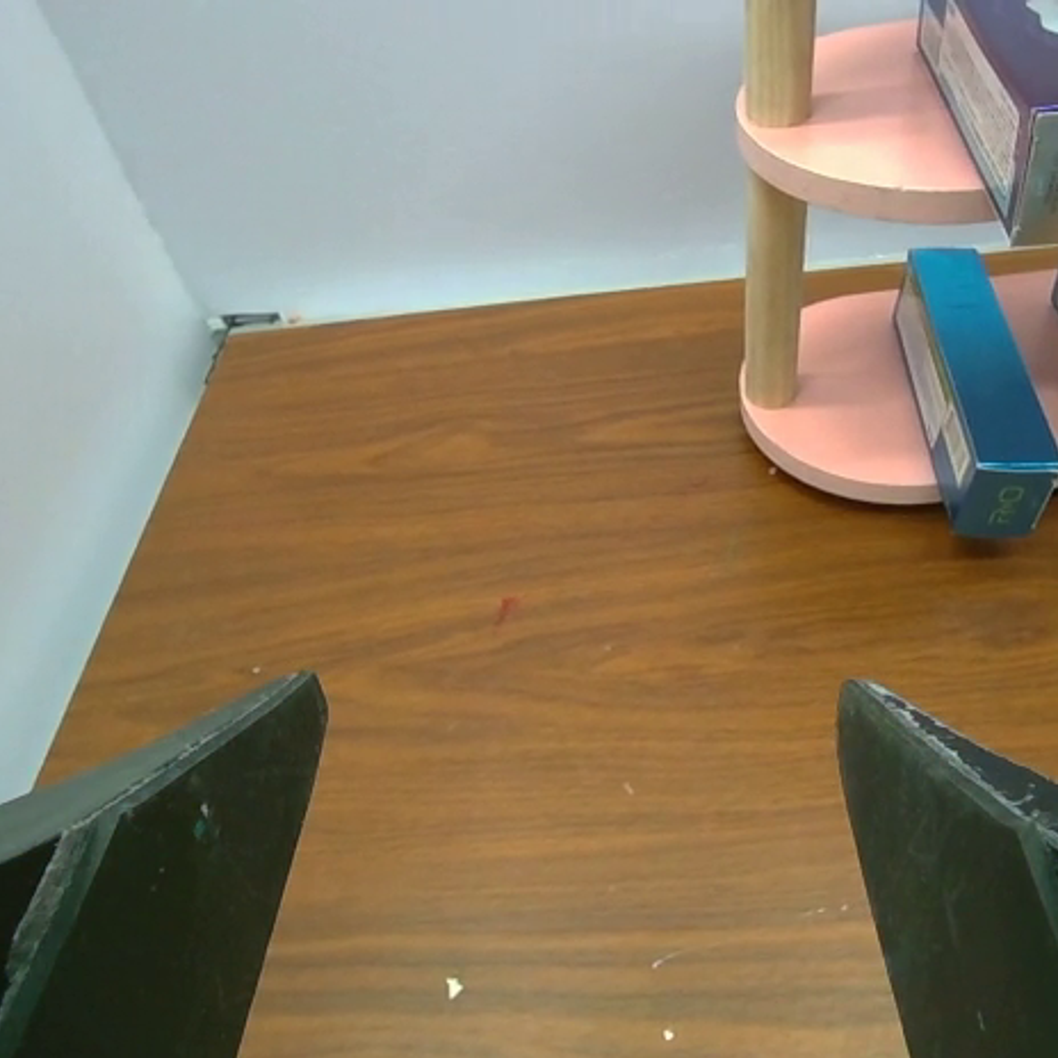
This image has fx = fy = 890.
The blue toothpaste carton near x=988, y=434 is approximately 5.7 centimetres in width.
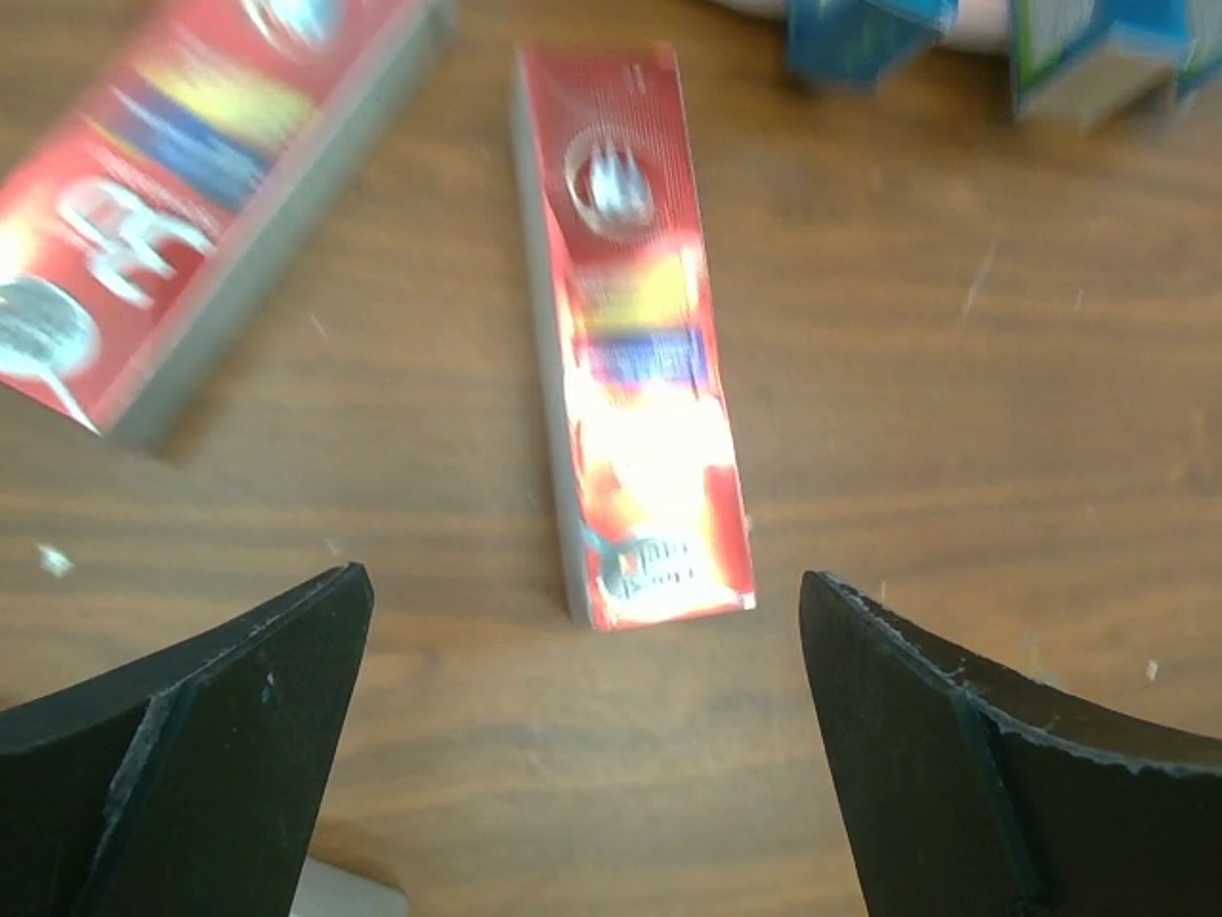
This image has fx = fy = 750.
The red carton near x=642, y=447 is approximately 6.0 centimetres in width.
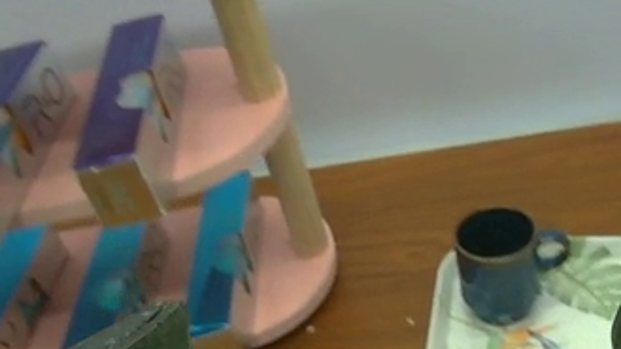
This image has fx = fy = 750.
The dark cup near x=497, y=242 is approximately 7.1 centimetres in width.
